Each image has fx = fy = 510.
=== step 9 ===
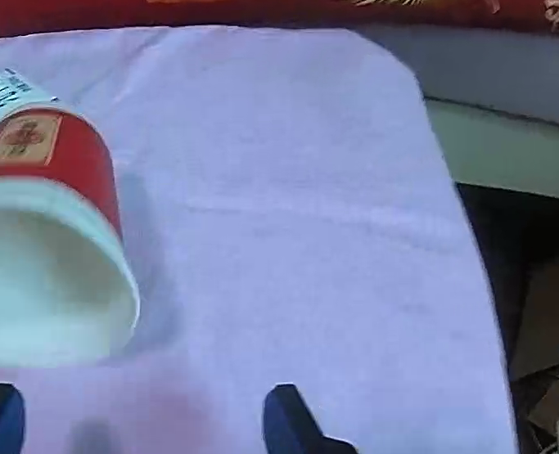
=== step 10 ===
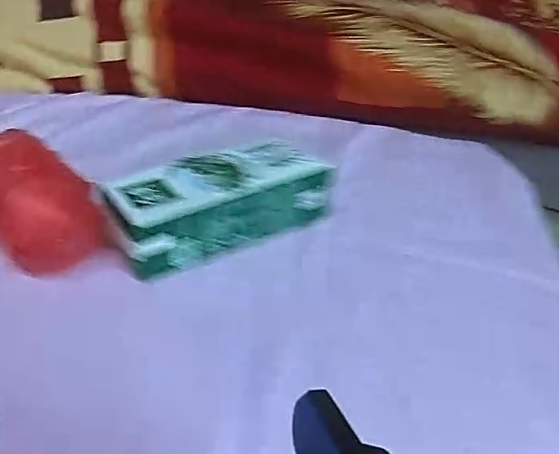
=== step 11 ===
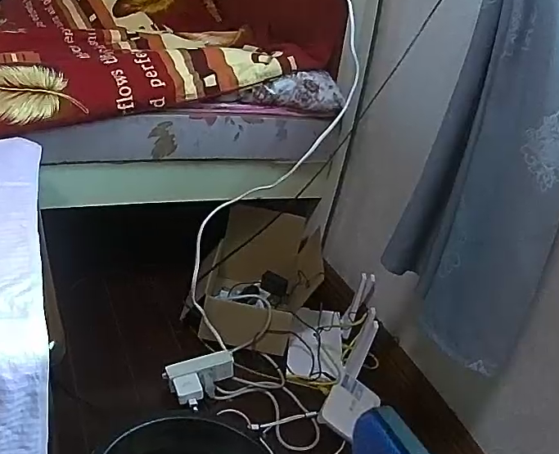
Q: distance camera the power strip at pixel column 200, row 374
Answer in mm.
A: Approx. 926 mm.
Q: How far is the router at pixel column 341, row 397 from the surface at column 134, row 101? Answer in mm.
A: Approx. 696 mm.
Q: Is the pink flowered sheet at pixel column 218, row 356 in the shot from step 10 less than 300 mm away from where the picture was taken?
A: Yes.
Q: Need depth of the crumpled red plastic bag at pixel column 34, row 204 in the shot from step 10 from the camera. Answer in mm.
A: Approx. 247 mm.
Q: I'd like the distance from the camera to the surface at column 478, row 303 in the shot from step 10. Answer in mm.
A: Approx. 278 mm.
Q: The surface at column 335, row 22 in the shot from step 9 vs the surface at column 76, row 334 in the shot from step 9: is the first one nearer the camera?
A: No.
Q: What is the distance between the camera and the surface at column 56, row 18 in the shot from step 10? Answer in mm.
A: Approx. 471 mm.
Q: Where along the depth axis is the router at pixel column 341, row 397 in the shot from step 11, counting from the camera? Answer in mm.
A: Approx. 958 mm.
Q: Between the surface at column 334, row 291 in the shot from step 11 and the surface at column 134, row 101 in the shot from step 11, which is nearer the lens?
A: The surface at column 134, row 101 in the shot from step 11.
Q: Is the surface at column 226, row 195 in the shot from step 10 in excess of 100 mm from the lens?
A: Yes.
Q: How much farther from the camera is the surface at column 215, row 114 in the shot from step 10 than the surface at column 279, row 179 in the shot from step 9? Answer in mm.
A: 218 mm.
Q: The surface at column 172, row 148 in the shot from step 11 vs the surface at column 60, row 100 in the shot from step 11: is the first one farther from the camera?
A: Yes.
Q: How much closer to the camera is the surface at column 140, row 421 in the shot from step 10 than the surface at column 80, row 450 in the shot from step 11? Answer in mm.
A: 559 mm.
